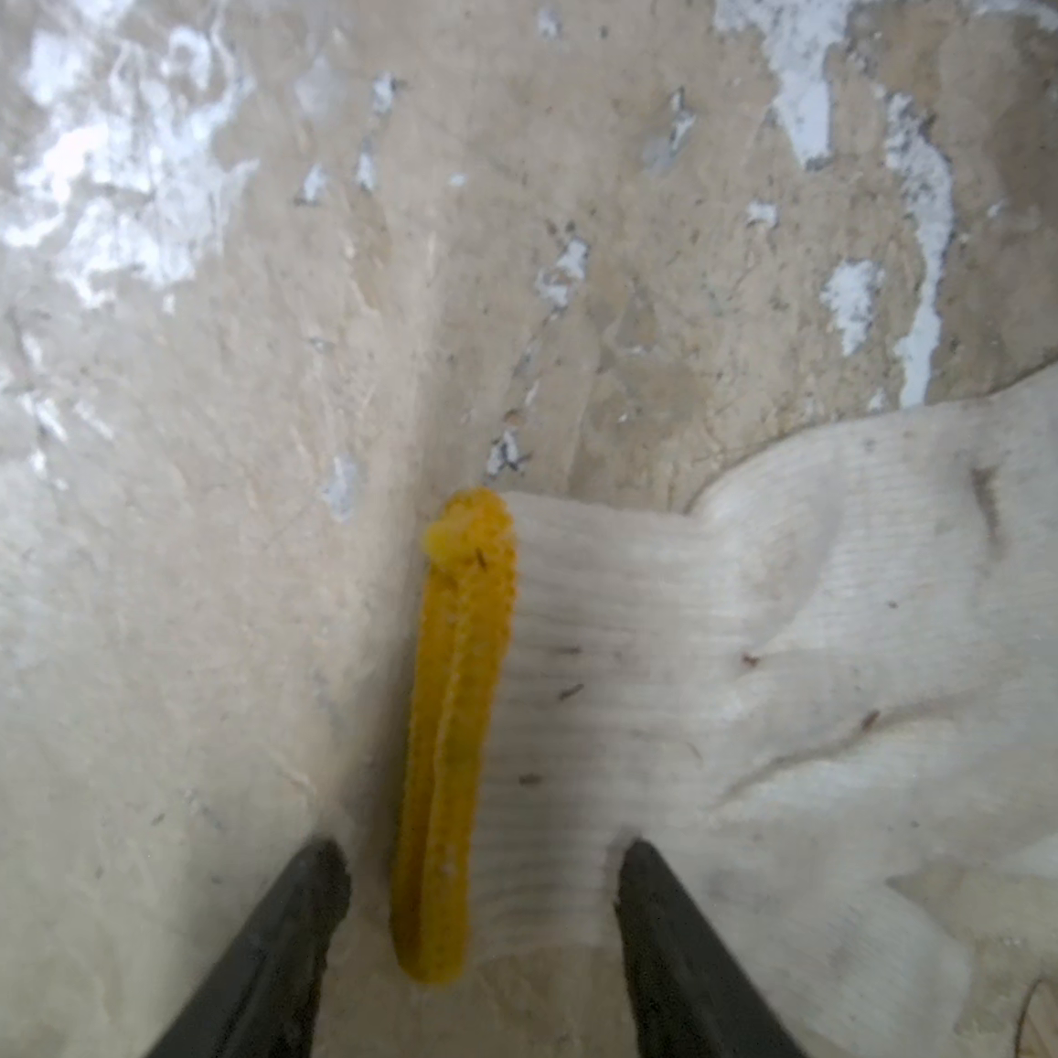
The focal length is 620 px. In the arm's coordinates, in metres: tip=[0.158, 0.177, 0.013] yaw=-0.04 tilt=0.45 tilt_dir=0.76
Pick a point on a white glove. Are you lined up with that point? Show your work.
White glove: pixel (783, 665)
Where the gripper would land: (475, 880)
Error right in the image ≈ 0.058 m
Error up in the image ≈ 0.025 m
Image right, in the arm's axes = (cos(yaw), sin(yaw)) = (cos(-0.04), sin(-0.04)) = (0.999, -0.040)
Image up, in the arm's axes = (-sin(yaw), cos(yaw)) = (0.040, 0.999)
Move = error right × image right + error up × image up = 0.058 × (0.999, -0.040) + 0.025 × (0.040, 0.999) = (0.059, 0.023) m
Target = tip + move = (0.158, 0.177) + (0.059, 0.023) = (0.217, 0.200) m
Distance to move = √(0.059² + 0.023²) = 0.063 m
Lined up (within 0.02 m)? 0.063 ≥ 0.02, so no
